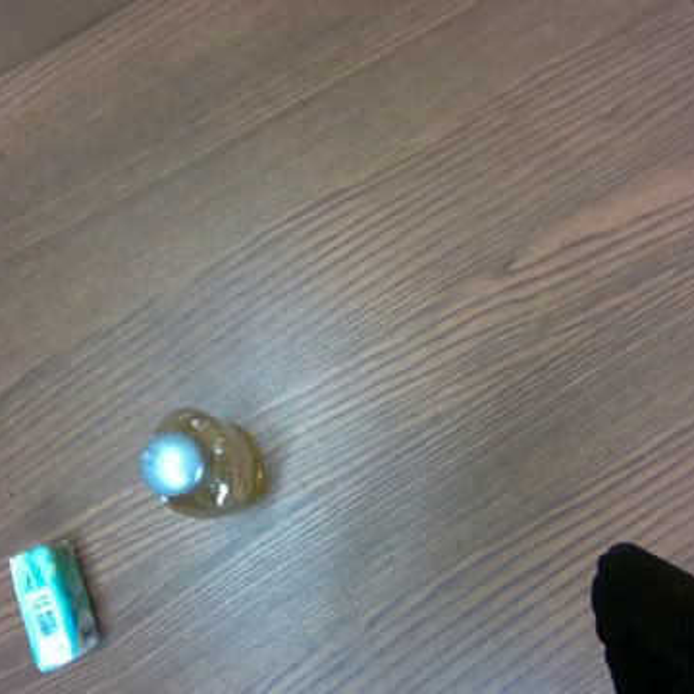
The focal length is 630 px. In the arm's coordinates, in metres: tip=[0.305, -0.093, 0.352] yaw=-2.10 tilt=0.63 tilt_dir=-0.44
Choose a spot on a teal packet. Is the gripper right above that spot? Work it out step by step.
Teal packet: at (47, 581)
Spot straight below the gripper: (331, 494)
Error right in the image ~ -0.184 m
Error up in the image ~ -0.056 m
Image right, in the arm's axes = (cos(yaw), sin(yaw)) = (cos(-2.10), sin(-2.10)) = (-0.505, -0.863)
Image up, in the arm's axes = (-sin(yaw), cos(yaw)) = (0.863, -0.505)
Move = error right * image right + error up * image up = -0.184 * (-0.505, -0.863) + (-0.056) * (0.863, -0.505) = (0.045, 0.187) m
Goal = tip + move = (0.305, -0.093) + (0.045, 0.187) = (0.350, 0.094) m
Length of the move = sqrt(0.045**2 + 0.187**2) = 0.192 m
Lined up (within 0.02 m)? 0.192 >= 0.02, so no
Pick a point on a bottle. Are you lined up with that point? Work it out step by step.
Bottle: at (201, 469)
Spot straight below the gripper: (331, 494)
Error right in the image ~ -0.075 m
Error up in the image ~ 0.017 m
Image right, in the arm's axes = (cos(yaw), sin(yaw)) = (cos(-2.10), sin(-2.10)) = (-0.505, -0.863)
Image up, in the arm's axes = (-sin(yaw), cos(yaw)) = (0.863, -0.505)
Move = error right * image right + error up * image up = -0.075 * (-0.505, -0.863) + 0.017 * (0.863, -0.505) = (0.053, 0.056) m
Goal = tip + move = (0.305, -0.093) + (0.053, 0.056) = (0.358, -0.037) m
Length of the move = sqrt(0.053**2 + 0.056**2) = 0.077 m
Lined up (within 0.02 m)? 0.077 >= 0.02, so no
